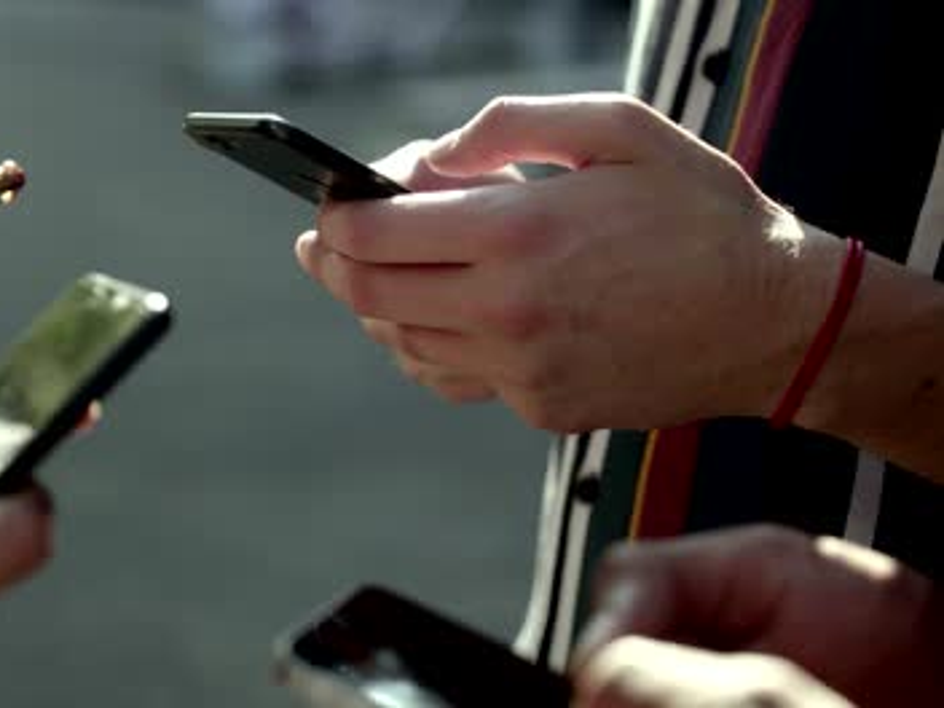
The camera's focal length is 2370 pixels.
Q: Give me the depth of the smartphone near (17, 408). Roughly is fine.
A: Approx. 63 centimetres.
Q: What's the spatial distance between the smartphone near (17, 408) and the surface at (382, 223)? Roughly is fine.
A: Approx. 17 centimetres.
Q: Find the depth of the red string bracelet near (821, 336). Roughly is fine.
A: Approx. 75 centimetres.
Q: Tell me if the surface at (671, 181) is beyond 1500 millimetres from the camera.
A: Nope.
